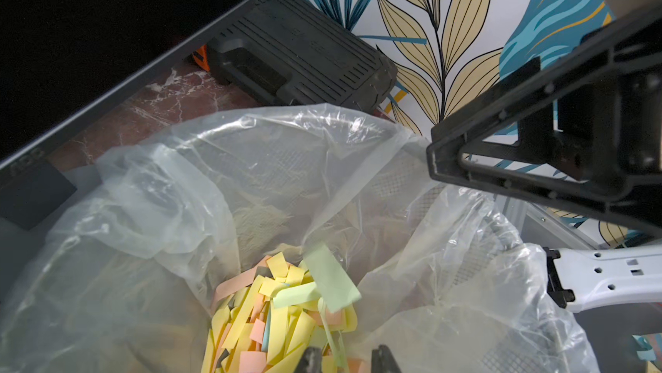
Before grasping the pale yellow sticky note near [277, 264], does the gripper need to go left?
Yes
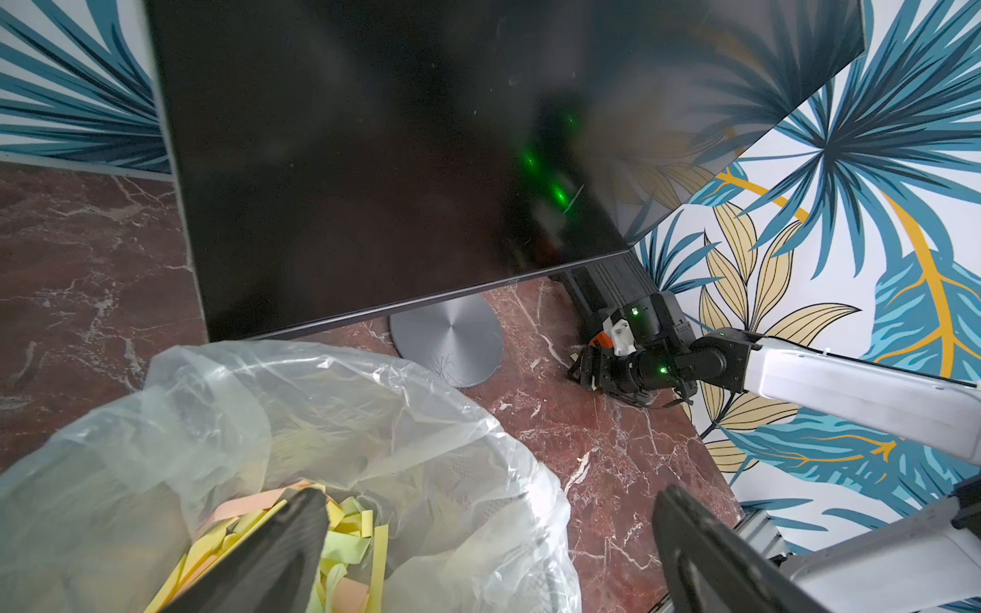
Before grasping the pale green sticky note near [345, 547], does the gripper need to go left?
Yes
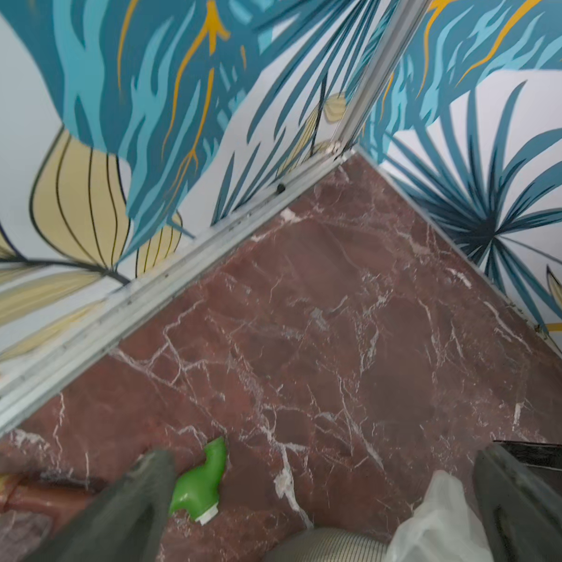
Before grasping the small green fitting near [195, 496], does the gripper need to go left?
Yes
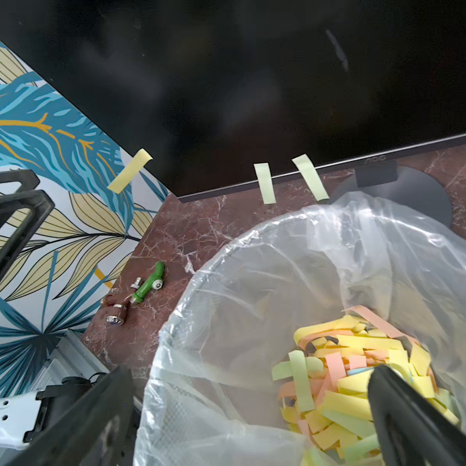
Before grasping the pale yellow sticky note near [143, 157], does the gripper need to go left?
Yes
